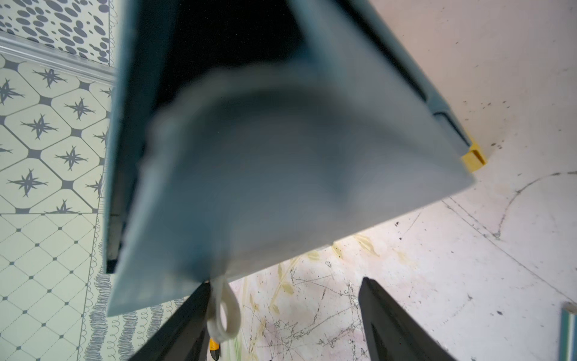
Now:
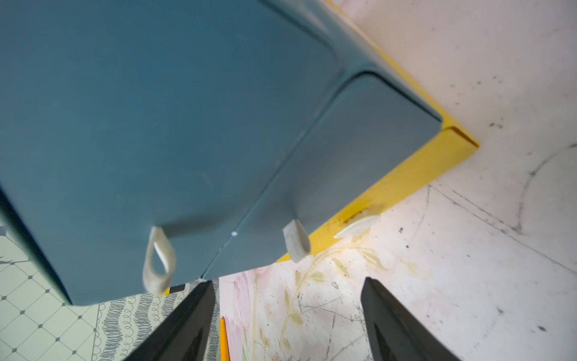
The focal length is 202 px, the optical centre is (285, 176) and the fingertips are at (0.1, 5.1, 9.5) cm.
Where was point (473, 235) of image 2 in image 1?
[459, 236]
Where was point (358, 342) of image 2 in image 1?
[344, 312]
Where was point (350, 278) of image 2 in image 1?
[343, 259]
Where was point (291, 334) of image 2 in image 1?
[281, 301]
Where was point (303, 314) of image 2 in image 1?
[295, 286]
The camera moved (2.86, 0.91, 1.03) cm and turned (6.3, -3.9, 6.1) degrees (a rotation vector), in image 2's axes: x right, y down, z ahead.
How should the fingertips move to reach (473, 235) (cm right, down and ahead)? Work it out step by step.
Match in image 1: (459, 236)
Lens distortion: small
Without the rotation = (459, 236) rotated by (-6.3, 3.9, -6.1) degrees = (499, 244)
Disparity in x = 499 - 473 = 26 px
Pixels from centre = 499 - 285 = 214 px
Depth = (focal length * move right - pixels from centre * move ahead) / disparity = (202 * 2.86 - 214 * 1.03) / 26 = (577.72 - 220.42) / 26 = 357.3 / 26 = 13.7 cm
Right of the camera: about 12.8 cm
Down from the camera: about 3.8 cm
From the fingertips = (right, down, depth) - fingertips = (12.8, 3.8, 13.7) - (0.1, 5.1, 9.5) = (12.7, -1.3, 4.2) cm
If I closed now, would that point be between the fingertips? no
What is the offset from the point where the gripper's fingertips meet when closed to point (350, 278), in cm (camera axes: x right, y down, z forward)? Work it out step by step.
Match in image 1: (343, 259)
Lens distortion: small
Without the rotation = (343, 259) rotated by (-6.3, 3.9, -6.1) degrees = (372, 281)
Disparity in x = 372 - 350 = 22 px
Pixels from centre = 372 - 285 = 87 px
Depth = (focal length * move right - pixels from centre * move ahead) / disparity = (202 * 2.86 - 87 * 1.03) / 22 = (577.72 - 89.61) / 22 = 488.11 / 22 = 22.2 cm
Right of the camera: about 7.1 cm
Down from the camera: about 10.4 cm
From the fingertips = (right, down, depth) - fingertips = (7.1, 10.4, 22.2) - (0.1, 5.1, 9.5) = (7.0, 5.3, 12.7) cm
If I closed now, would that point be between the fingertips? no
